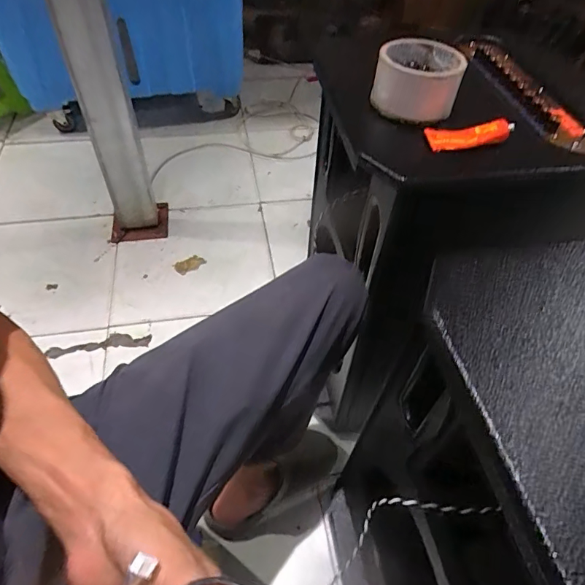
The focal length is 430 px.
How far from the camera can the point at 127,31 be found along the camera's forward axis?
3.938 feet

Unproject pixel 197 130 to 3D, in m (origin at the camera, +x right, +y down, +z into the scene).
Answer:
(-0.307, -0.522, 1.398)

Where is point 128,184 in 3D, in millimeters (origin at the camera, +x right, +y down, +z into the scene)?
(-402, -263, 1059)

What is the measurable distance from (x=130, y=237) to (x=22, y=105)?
26.84 inches

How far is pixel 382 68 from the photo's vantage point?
17.49 inches

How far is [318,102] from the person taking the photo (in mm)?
1409

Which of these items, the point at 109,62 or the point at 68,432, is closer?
the point at 68,432

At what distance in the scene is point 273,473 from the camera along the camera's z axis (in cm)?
68.9

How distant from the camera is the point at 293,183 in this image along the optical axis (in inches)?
50.01

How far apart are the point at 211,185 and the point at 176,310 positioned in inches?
17.99

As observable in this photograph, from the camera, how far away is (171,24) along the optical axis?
3.930 feet

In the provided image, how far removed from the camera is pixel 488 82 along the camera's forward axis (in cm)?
53.9

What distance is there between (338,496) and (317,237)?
444mm

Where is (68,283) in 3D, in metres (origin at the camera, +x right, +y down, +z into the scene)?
(-0.542, -0.022, 1.047)

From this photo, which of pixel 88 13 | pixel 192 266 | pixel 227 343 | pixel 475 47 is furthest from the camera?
pixel 192 266

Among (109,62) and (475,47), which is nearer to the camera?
(475,47)

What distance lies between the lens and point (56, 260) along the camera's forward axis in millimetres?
1102

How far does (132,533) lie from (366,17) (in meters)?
1.715

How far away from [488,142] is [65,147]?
1302mm

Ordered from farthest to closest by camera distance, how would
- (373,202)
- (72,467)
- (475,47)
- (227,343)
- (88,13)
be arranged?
(88,13), (475,47), (373,202), (227,343), (72,467)

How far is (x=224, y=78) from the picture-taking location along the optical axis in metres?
1.480

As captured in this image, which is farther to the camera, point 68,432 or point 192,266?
point 192,266

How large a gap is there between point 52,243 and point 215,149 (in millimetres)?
560
